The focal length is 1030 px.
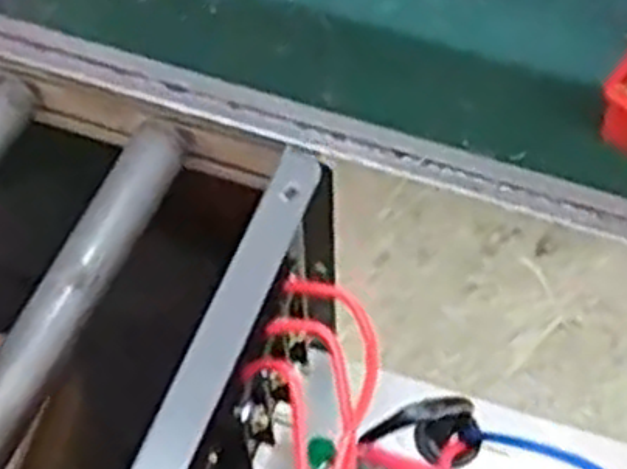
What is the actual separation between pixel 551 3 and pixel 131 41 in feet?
1.249

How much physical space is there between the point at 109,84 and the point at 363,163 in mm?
248

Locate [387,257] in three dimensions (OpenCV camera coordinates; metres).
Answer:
(0.058, 0.018, 0.798)

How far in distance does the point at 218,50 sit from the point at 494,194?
288mm

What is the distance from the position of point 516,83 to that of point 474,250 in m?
0.187

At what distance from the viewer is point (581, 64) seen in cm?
90.7

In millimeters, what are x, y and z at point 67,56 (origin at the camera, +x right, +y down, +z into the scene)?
(-221, -158, 964)

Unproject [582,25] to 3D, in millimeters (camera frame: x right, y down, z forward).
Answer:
(239, -183, 925)

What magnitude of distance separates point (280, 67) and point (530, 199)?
259 mm

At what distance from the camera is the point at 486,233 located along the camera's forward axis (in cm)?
81.3

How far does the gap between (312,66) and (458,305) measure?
0.933ft

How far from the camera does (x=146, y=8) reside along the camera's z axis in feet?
3.187

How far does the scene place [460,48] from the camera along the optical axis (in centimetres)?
93.8

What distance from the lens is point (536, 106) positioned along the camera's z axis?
89.9 centimetres

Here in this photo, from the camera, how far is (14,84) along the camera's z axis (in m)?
0.940

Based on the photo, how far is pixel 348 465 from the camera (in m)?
0.309

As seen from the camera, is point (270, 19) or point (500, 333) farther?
point (270, 19)

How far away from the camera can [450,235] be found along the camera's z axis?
32.07 inches

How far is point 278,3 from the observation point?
3.210ft
